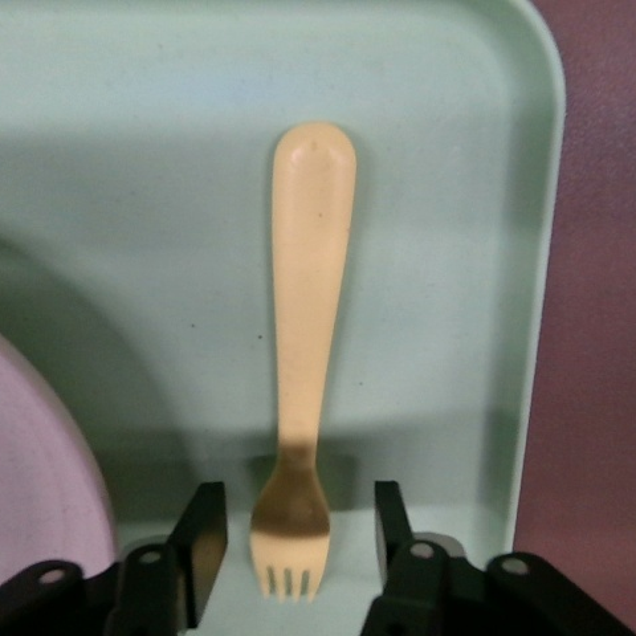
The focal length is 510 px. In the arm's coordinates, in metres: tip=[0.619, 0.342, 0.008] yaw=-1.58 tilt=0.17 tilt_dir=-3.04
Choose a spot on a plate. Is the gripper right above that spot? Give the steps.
Plate: pixel (4, 486)
Where the gripper would land: (299, 506)
Error right in the image ≈ -0.090 m
Error up in the image ≈ 0.011 m
Image right, in the arm's axes = (cos(yaw), sin(yaw)) = (cos(-1.58), sin(-1.58)) = (-0.009, -1.000)
Image up, in the arm's axes = (-sin(yaw), cos(yaw)) = (1.000, -0.009)
Move = error right * image right + error up * image up = -0.090 * (-0.009, -1.000) + 0.011 * (1.000, -0.009) = (0.012, 0.090) m
New position = tip + move = (0.619, 0.342) + (0.012, 0.090) = (0.631, 0.432) m
Length of the move = sqrt(0.012^2 + 0.090^2) = 0.091 m
Lined up (within 0.02 m)? 0.091 >= 0.02, so no
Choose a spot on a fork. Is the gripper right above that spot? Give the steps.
Fork: pixel (313, 158)
Where the gripper would land: (299, 506)
Error right in the image ≈ 0.007 m
Error up in the image ≈ 0.106 m
Image right, in the arm's axes = (cos(yaw), sin(yaw)) = (cos(-1.58), sin(-1.58)) = (-0.009, -1.000)
Image up, in the arm's axes = (-sin(yaw), cos(yaw)) = (1.000, -0.009)
Move = error right * image right + error up * image up = 0.007 * (-0.009, -1.000) + 0.106 * (1.000, -0.009) = (0.106, -0.008) m
New position = tip + move = (0.619, 0.342) + (0.106, -0.008) = (0.725, 0.334) m
Length of the move = sqrt(0.106^2 + (-0.008)^2) = 0.106 m
Lined up (within 0.02 m)? 0.106 >= 0.02, so no
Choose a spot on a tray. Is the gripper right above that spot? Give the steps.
Tray: pixel (89, 139)
Where the gripper would land: (299, 506)
Error right in the image ≈ -0.051 m
Error up in the image ≈ 0.113 m
Image right, in the arm's axes = (cos(yaw), sin(yaw)) = (cos(-1.58), sin(-1.58)) = (-0.009, -1.000)
Image up, in the arm's axes = (-sin(yaw), cos(yaw)) = (1.000, -0.009)
Move = error right * image right + error up * image up = -0.051 * (-0.009, -1.000) + 0.113 * (1.000, -0.009) = (0.113, 0.050) m
New position = tip + move = (0.619, 0.342) + (0.113, 0.050) = (0.732, 0.392) m
Length of the move = sqrt(0.113^2 + 0.050^2) = 0.124 m
Lined up (within 0.02 m)? 0.124 >= 0.02, so no
